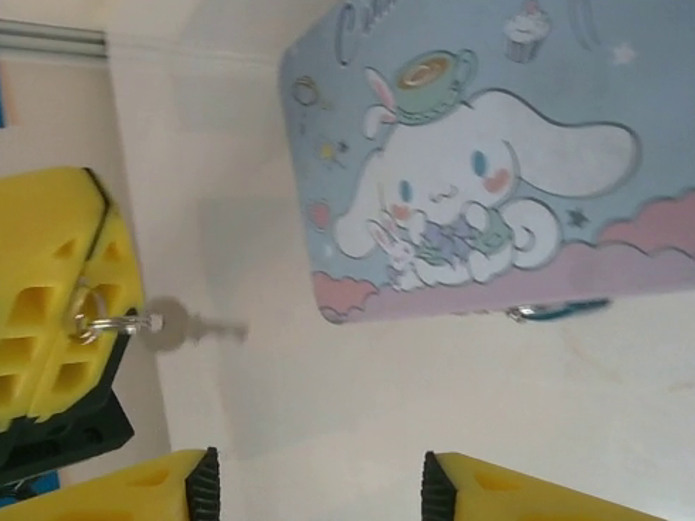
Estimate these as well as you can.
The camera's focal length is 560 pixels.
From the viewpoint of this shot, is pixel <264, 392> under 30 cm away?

No

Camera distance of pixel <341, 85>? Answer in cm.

22.9

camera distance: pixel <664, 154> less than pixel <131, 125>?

Yes

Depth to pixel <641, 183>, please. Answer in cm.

14.1

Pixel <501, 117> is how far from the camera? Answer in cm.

17.1

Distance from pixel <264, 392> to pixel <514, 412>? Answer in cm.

25.8

